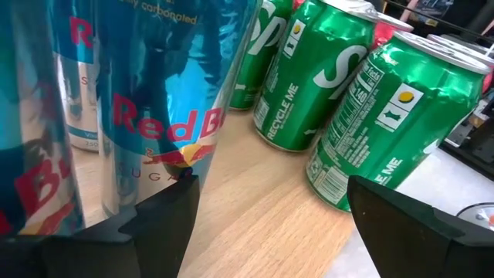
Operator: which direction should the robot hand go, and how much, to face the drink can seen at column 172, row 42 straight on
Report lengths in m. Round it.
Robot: Shift it 0.03 meters left and 0.06 meters up.
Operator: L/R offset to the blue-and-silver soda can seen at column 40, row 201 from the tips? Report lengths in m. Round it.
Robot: Just about 0.06 meters left.
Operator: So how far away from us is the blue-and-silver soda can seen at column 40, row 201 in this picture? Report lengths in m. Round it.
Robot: Looks like 0.06 meters.
